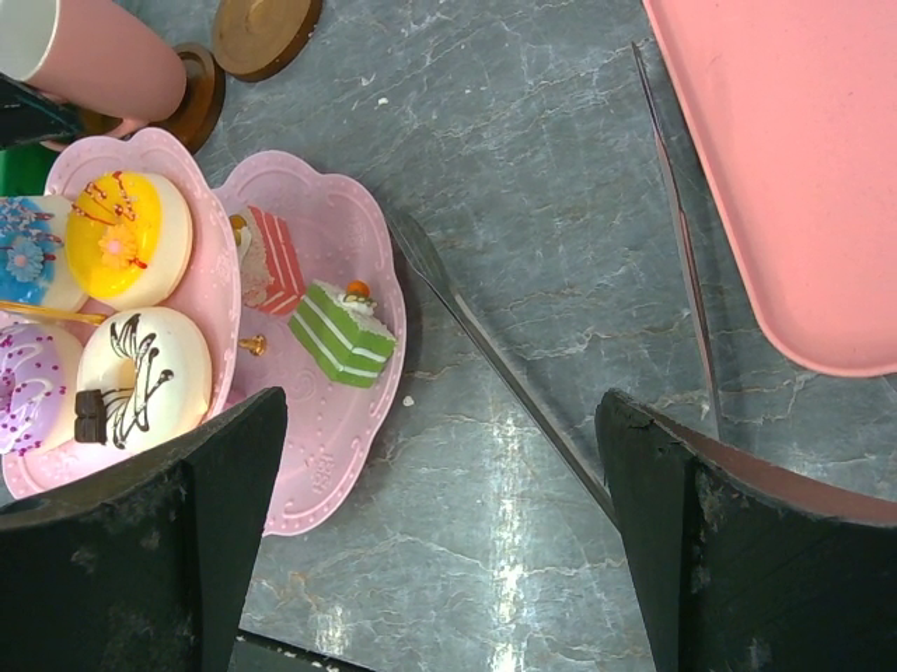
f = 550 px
**Question:** What's the range from the camera to the yellow donut at (129, 234)?
**Answer:** From the lens, the yellow donut at (129, 234) is about 24.5 centimeters away.

**Question:** If the end effector travels 8.4 centimeters straight along where it's pointed, does it stop short of the pink tray at (786, 84)? Write 1 for yes and 0 for no.
**Answer:** 1

**Question:** Along the approach vector, what's the offset from the TCP to the purple donut at (38, 356)?
**Answer:** The along-axis distance from the fingertips to the purple donut at (38, 356) works out to 8.5 centimeters.

